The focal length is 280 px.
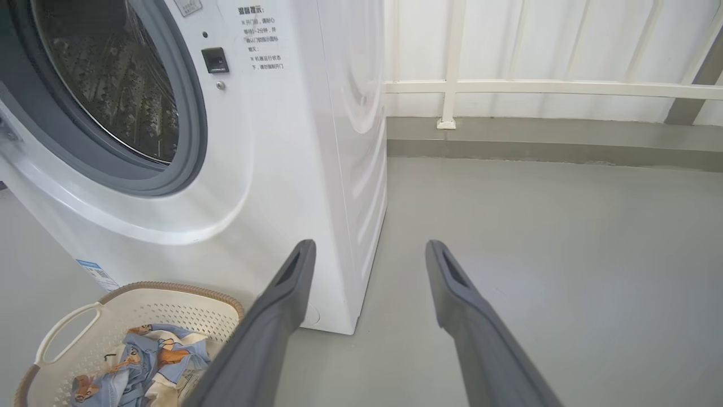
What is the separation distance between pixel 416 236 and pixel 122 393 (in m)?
0.609

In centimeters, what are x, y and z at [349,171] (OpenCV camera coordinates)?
(-1.2, -4.1, 37.4)

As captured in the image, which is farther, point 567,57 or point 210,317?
point 567,57

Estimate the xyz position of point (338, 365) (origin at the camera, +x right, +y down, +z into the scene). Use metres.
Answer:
(-0.033, 0.270, 0.462)

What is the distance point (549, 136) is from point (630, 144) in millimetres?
241

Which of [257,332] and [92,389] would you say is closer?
[257,332]

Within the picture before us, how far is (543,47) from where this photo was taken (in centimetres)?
89.4

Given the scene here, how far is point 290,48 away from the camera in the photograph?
219 millimetres

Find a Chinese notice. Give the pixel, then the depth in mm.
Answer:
[262, 37], 218 mm

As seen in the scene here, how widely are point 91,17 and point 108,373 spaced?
1.915ft

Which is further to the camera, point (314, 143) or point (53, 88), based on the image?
point (53, 88)

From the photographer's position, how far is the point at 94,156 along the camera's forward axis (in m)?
0.400

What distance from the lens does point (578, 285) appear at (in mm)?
547

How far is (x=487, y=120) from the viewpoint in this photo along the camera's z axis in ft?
3.720

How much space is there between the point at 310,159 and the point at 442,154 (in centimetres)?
85.3

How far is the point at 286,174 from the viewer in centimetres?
29.5

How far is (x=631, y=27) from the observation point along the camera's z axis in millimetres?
792

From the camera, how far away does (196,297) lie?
0.461 metres
